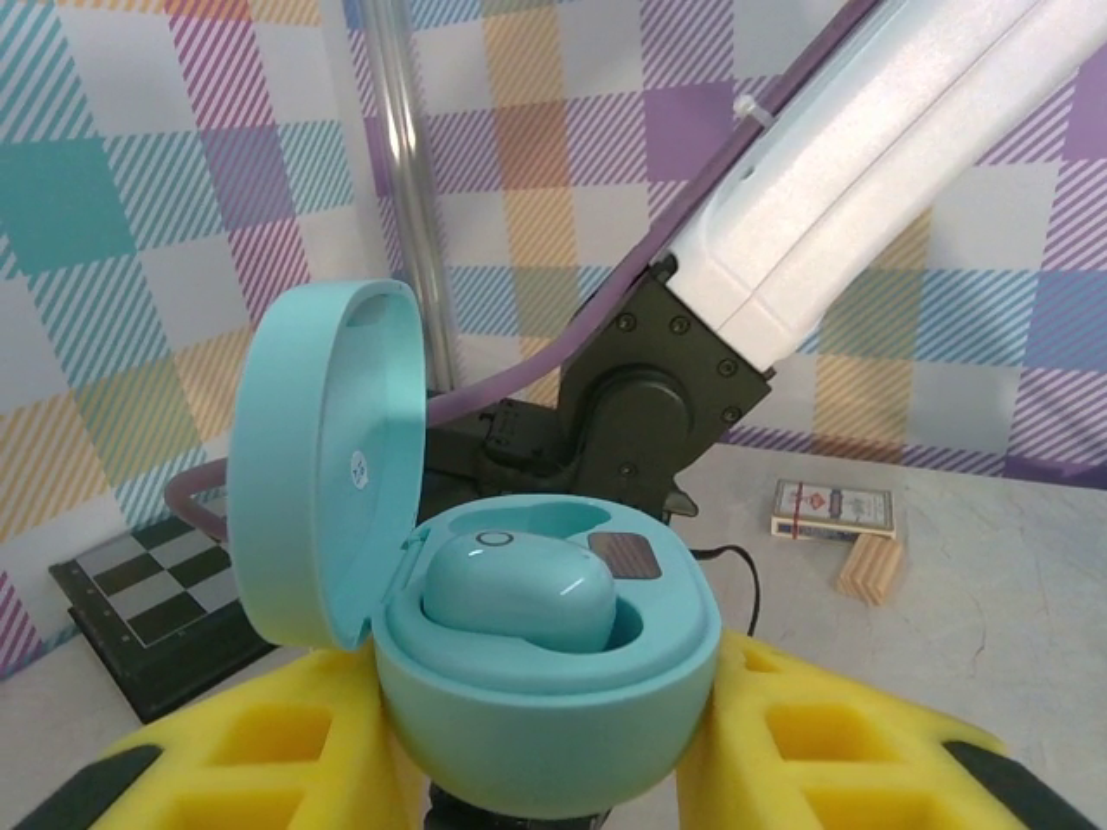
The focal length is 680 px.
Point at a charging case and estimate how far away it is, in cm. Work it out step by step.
Pixel: (528, 730)
Endpoints: (243, 377), (669, 770)
Size in pixels = sqrt((669 - 243)^2 + (770 - 377)^2) = 580 px
Real size: about 5.5 cm
Distance = focal length * real size / size in pixels = 680 * 5.5 / 580 = 6.4 cm
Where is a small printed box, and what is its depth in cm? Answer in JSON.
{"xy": [808, 510], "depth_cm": 53.0}
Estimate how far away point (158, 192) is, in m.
0.566
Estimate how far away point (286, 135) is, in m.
0.675
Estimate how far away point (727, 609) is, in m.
0.464
